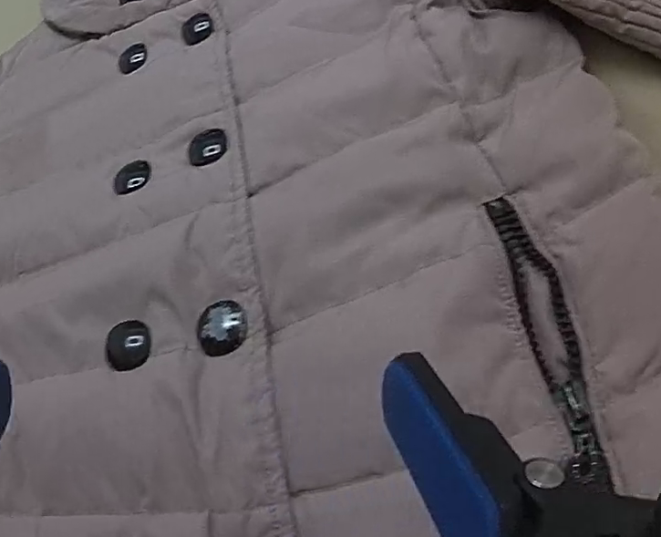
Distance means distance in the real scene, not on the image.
Query: How far off is the spot at <157, 266> from the spot at <396, 459>? A rough figure will do.
Result: 15 cm
Query: Can you see the coat? (Y/N)
Result: Y
Query: Tell me how much more distant the spot at <31, 88> is than the spot at <249, 528>. A rough figure will do.
Result: 19 cm
